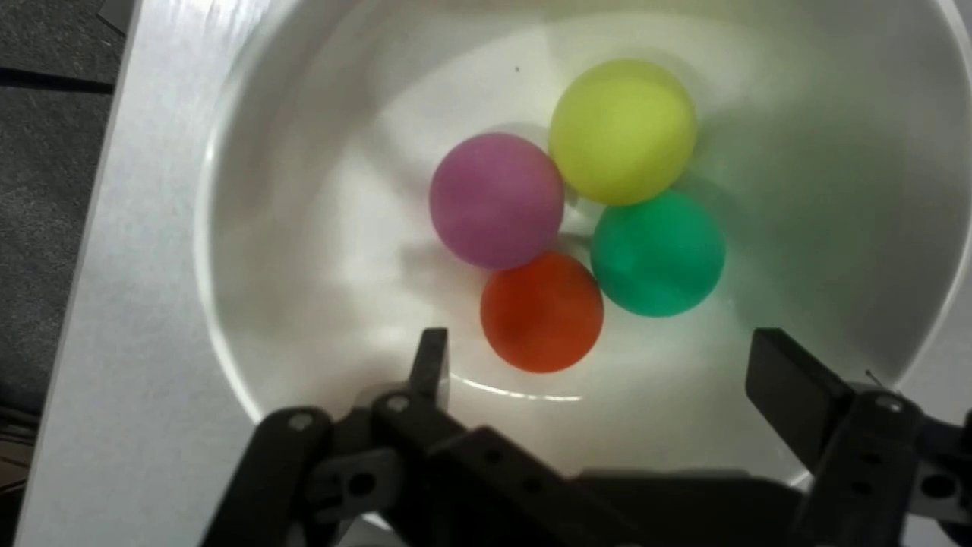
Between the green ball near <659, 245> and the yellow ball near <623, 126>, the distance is 38 mm.
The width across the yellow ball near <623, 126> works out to 41 mm.
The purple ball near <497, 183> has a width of 42 mm.
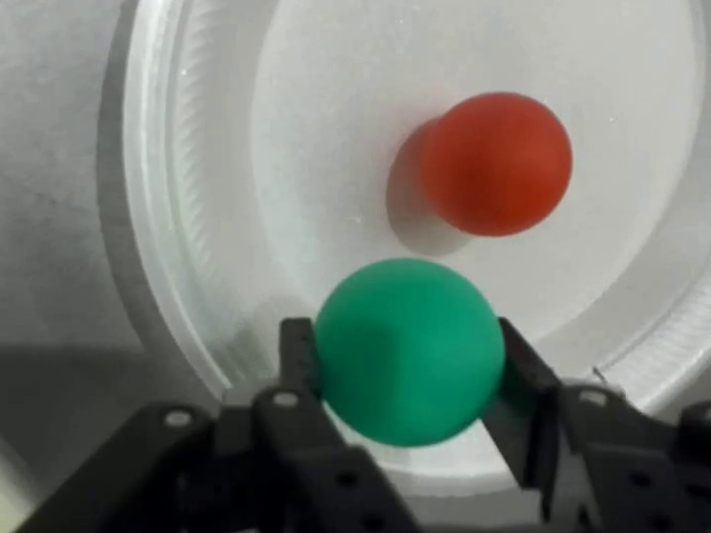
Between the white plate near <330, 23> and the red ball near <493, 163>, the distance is 59 mm.
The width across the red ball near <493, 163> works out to 39 mm.
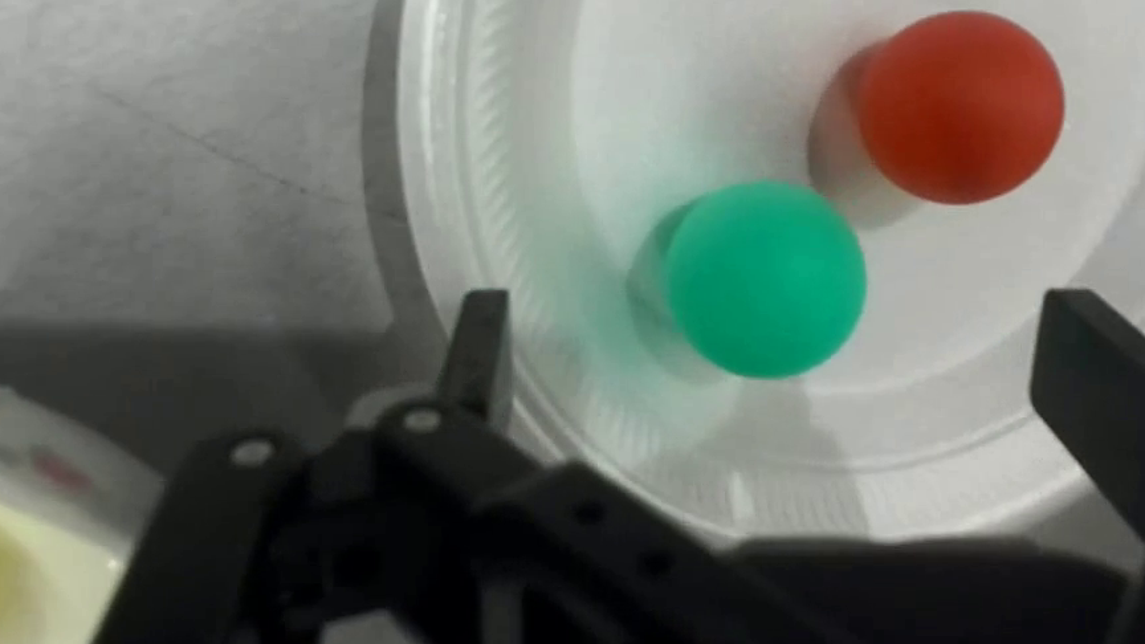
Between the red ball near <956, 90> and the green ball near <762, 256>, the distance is 48 mm.
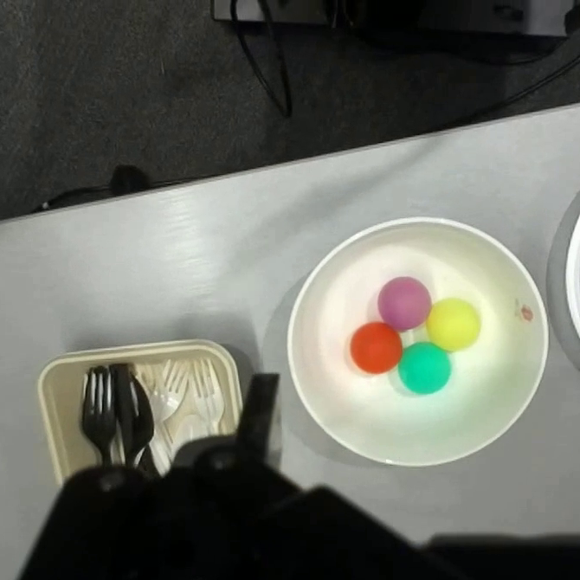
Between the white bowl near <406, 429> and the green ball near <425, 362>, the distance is 57 mm.
